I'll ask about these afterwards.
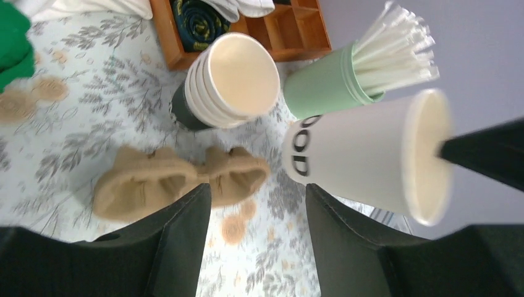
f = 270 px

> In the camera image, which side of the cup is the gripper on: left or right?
Left.
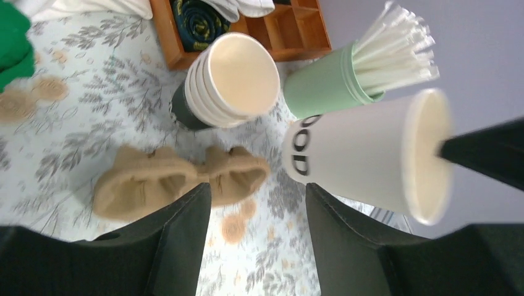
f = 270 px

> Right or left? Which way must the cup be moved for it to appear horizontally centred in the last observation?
Left.
